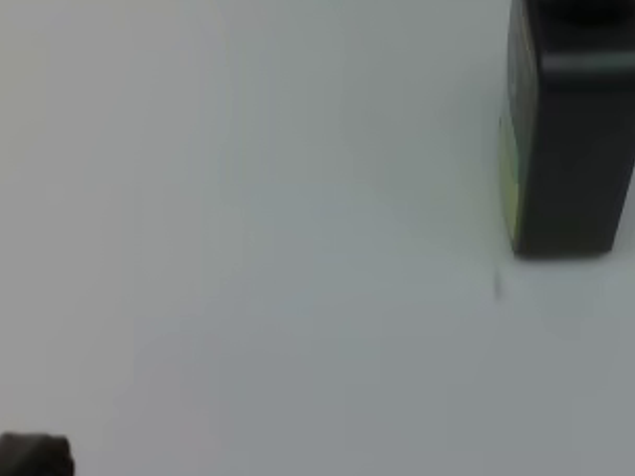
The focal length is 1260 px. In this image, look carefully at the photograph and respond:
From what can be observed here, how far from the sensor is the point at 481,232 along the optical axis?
1.382 feet

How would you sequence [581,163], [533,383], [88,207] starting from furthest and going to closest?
[88,207]
[533,383]
[581,163]

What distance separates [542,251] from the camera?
1.312 feet

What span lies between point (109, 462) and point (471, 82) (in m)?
0.181

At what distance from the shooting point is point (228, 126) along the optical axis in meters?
0.450

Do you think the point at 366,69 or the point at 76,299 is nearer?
the point at 76,299

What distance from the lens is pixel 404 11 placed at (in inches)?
18.70

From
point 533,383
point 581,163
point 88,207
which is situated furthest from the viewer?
point 88,207

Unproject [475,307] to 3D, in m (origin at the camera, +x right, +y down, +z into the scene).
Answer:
(0.051, 0.023, 0.407)

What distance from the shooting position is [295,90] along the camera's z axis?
18.00 inches

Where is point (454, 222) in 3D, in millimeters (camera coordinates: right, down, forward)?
(46, -5, 424)

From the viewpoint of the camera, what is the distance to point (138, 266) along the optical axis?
1.383 ft

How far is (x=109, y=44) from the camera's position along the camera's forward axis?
1.548 feet

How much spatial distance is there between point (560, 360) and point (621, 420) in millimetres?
27

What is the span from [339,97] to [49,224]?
0.354 ft

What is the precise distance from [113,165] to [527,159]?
0.157 m

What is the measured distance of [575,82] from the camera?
31.3cm

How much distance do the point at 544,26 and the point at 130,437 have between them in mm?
175

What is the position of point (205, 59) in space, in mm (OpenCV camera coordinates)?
(-41, -65, 467)

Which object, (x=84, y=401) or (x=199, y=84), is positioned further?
(x=199, y=84)

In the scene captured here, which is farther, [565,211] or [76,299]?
[76,299]

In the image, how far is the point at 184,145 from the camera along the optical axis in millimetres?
446

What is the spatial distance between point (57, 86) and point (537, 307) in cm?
18.8
